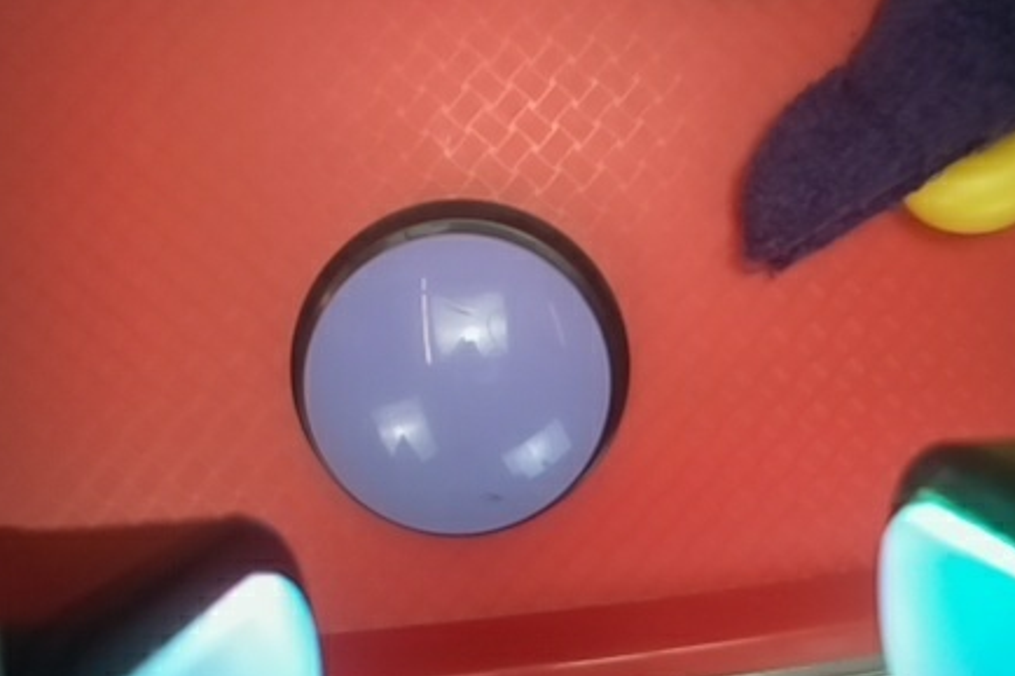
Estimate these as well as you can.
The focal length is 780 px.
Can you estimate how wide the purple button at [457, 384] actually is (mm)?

80

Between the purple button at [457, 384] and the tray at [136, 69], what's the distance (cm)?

12.0

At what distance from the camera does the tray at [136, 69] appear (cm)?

19.5

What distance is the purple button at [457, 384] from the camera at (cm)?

17.8

